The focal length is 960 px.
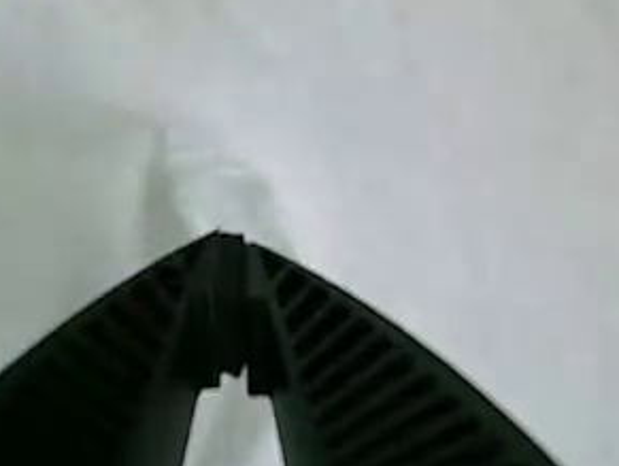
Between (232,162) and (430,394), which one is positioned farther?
(232,162)

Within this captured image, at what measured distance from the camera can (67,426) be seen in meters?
0.096

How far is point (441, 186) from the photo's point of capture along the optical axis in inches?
6.20

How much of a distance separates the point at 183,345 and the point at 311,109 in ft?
0.189

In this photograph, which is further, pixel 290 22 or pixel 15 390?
pixel 290 22

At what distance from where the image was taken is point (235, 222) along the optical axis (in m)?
0.161

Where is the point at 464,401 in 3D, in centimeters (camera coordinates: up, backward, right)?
(-1.7, -10.1, 1.6)

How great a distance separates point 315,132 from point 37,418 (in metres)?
0.075

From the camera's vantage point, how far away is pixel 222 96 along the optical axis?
0.517 ft

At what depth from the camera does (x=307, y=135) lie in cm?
15.8

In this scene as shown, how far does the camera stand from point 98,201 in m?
0.161

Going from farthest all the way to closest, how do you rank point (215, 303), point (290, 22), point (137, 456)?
point (290, 22) > point (215, 303) > point (137, 456)

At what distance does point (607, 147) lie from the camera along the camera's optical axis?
0.153 metres

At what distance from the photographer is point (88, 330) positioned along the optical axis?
110mm

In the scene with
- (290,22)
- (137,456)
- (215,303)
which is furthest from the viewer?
(290,22)

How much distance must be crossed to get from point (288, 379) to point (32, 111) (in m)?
0.081

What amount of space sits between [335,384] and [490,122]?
66 millimetres

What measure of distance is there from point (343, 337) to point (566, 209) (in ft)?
0.201

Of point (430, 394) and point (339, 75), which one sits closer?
point (430, 394)

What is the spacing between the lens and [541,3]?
0.149 metres

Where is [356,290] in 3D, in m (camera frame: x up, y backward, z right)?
(-0.010, -0.163, 0.008)

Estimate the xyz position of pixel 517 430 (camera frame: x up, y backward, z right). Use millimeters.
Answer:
(-19, -97, 20)

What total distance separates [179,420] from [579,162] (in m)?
0.078
